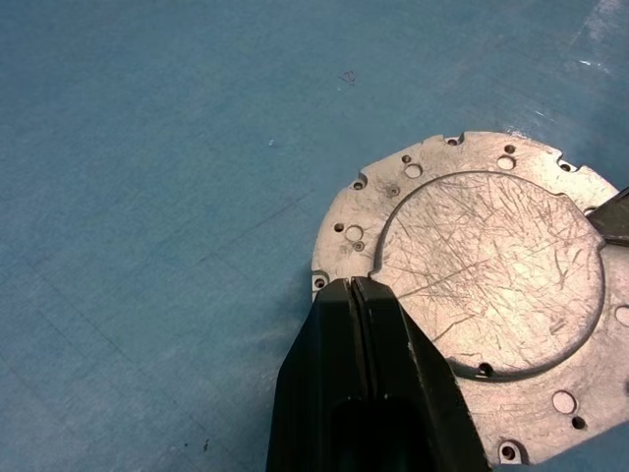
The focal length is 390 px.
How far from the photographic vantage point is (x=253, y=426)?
12.1 centimetres

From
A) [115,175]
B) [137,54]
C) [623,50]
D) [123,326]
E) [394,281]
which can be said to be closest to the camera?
[394,281]

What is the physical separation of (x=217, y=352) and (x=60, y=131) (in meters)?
0.121

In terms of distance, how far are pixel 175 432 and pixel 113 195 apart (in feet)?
0.305

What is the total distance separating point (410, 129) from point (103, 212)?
0.464ft

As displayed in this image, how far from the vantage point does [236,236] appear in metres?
0.151

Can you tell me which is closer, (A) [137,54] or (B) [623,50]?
(A) [137,54]

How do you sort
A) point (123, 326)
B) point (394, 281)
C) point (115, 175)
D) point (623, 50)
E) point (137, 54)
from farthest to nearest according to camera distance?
point (623, 50) → point (137, 54) → point (115, 175) → point (123, 326) → point (394, 281)

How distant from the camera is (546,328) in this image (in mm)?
97

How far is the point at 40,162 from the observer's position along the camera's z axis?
157 millimetres

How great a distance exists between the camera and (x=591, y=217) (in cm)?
11.0

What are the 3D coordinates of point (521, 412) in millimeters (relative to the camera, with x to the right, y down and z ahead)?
(48, 41, 90)

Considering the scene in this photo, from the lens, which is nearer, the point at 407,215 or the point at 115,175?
the point at 407,215

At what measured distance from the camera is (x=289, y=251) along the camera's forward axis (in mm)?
150

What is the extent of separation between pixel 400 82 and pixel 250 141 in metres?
0.090

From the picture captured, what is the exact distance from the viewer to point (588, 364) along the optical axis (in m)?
0.093

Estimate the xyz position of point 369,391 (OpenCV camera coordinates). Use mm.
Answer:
(9, 25, 63)

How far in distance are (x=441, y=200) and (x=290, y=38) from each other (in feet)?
0.481

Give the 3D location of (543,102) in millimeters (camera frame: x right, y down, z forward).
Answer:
(125, -75, 209)

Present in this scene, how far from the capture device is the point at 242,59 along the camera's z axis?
199mm

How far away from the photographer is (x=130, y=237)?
0.146 meters

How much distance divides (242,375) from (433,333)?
0.213ft

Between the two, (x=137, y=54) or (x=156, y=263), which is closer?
(x=156, y=263)
